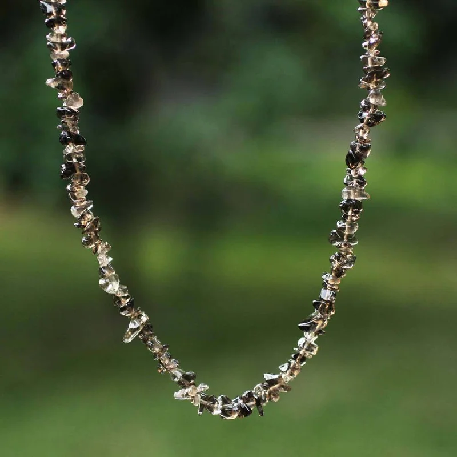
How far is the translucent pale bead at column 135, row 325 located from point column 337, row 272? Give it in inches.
2.9 in
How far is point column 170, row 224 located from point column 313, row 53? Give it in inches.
3.7 in
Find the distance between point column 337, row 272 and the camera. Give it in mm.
359 mm
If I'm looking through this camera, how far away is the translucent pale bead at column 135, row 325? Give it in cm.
36.3 cm
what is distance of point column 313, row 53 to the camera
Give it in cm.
42.1 cm
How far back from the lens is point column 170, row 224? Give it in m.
0.443 m
